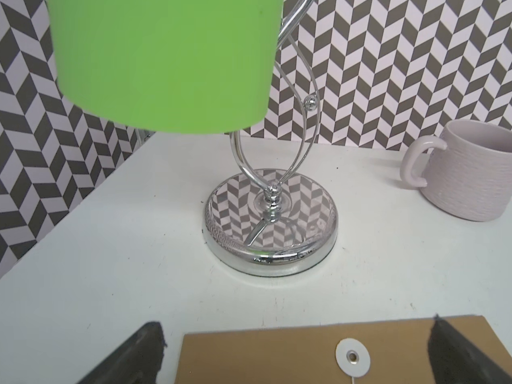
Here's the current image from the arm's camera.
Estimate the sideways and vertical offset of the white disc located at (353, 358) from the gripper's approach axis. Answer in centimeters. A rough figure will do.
right by 5 centimeters, then down by 12 centimeters
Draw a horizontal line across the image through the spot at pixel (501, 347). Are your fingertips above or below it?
above
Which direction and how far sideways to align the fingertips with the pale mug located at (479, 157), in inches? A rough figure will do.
right by 9 inches
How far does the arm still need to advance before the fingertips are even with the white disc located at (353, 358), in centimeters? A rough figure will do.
roughly 6 centimeters
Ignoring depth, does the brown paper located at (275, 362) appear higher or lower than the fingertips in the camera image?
lower
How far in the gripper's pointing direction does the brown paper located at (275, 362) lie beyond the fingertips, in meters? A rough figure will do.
roughly 0.06 meters
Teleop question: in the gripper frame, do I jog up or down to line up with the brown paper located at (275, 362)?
down
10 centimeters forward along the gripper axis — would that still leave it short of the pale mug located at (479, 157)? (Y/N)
Y
